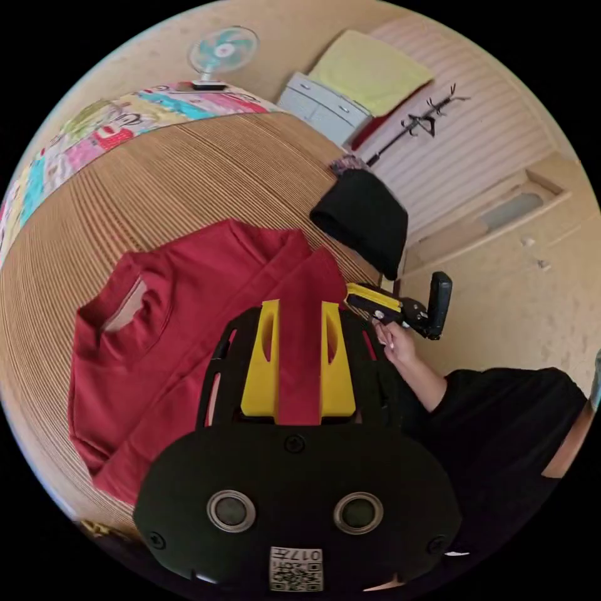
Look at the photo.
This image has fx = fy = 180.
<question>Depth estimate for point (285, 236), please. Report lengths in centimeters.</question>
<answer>48.0cm</answer>
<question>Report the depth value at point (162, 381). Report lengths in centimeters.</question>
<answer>27.3cm</answer>
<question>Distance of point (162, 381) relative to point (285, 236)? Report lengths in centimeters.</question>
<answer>47.6cm</answer>
